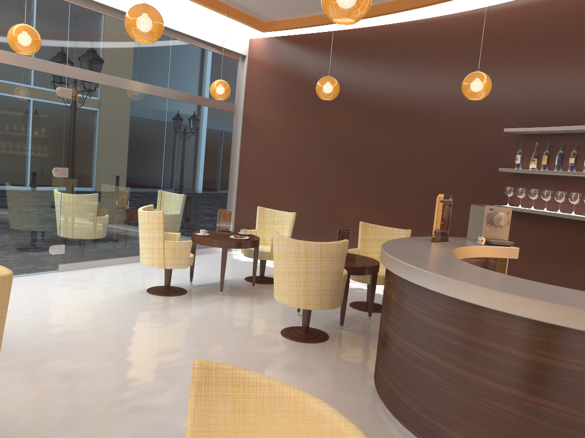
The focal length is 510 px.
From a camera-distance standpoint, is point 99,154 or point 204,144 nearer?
point 99,154

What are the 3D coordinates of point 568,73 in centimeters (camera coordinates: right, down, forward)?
(290, -153, 532)

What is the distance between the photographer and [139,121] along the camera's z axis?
7.32 m

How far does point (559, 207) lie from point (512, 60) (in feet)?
6.19

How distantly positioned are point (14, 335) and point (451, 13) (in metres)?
6.37

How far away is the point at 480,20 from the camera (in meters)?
6.28

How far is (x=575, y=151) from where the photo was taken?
199 inches

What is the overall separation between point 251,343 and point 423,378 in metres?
2.00

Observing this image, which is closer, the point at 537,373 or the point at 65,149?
the point at 537,373

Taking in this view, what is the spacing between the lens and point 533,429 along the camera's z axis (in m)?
2.50

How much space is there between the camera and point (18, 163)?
600cm

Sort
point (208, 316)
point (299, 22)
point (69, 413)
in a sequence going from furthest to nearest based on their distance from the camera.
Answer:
point (299, 22) → point (208, 316) → point (69, 413)

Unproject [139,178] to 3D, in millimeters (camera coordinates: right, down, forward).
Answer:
(-2257, -593, 7455)

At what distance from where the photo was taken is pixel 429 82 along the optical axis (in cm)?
684

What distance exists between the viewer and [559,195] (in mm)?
5154

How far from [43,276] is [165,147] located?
8.54 ft

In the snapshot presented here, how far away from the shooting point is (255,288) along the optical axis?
6.66 metres

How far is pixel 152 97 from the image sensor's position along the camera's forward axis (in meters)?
7.46

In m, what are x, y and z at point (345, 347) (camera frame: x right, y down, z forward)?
(0.50, 1.20, 4.74)

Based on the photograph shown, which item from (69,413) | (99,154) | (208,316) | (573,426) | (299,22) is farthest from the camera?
(299,22)

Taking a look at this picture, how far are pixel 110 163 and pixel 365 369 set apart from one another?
4660 mm

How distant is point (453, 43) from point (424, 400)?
5.09m

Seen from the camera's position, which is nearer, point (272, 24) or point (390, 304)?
point (390, 304)
